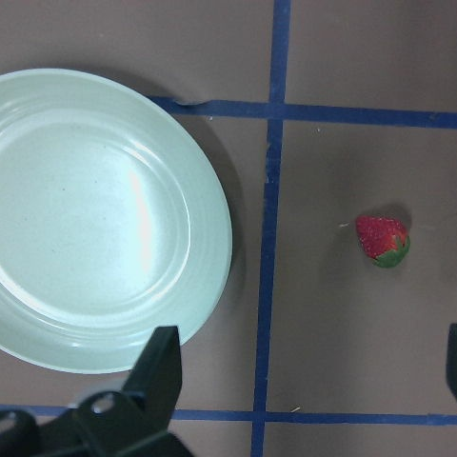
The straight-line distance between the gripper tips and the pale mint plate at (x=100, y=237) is 19.1 cm.
